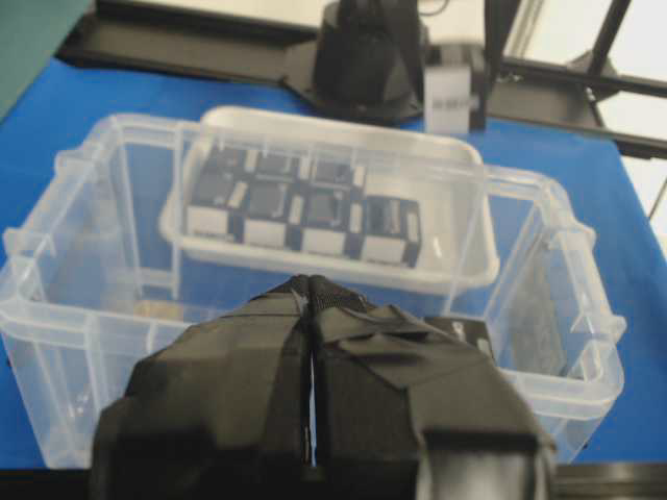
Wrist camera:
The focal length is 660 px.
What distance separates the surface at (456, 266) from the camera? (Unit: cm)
Around 51.7 cm
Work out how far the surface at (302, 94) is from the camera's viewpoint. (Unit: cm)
Around 88.4 cm
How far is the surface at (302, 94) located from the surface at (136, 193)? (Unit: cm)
Around 43.8 cm
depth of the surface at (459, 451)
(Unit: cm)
Around 6.7 cm
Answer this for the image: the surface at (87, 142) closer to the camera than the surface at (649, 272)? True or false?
True
